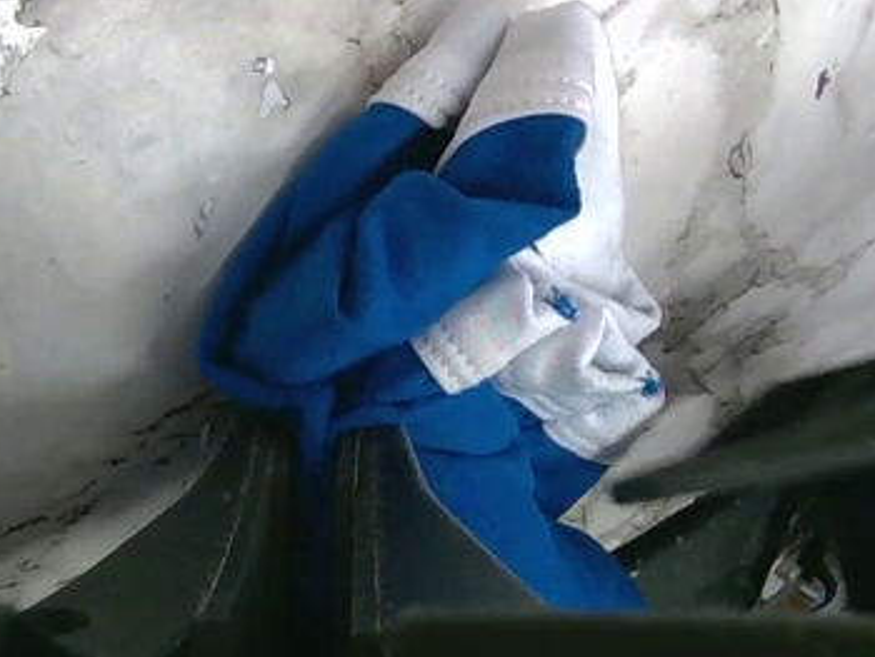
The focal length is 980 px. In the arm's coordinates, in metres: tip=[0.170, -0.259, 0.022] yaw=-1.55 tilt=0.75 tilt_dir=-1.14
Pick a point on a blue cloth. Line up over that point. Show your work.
Blue cloth: at (373, 241)
Spot straight below the gripper: (276, 394)
Error right in the image ≈ 0.003 m
Error up in the image ≈ 0.036 m
Image right, in the arm's axes = (cos(yaw), sin(yaw)) = (cos(-1.55), sin(-1.55)) = (0.021, -1.000)
Image up, in the arm's axes = (-sin(yaw), cos(yaw)) = (1.000, 0.021)
Move = error right · image right + error up · image up = 0.003 · (0.021, -1.000) + 0.036 · (1.000, 0.021) = (0.036, -0.002) m
New position = tip + move = (0.170, -0.259) + (0.036, -0.002) = (0.206, -0.261) m
Distance to move = √(0.036² + (-0.002)²) = 0.036 m
Lined up before the move (within 0.02 m)? 0.036 ≥ 0.02, so no
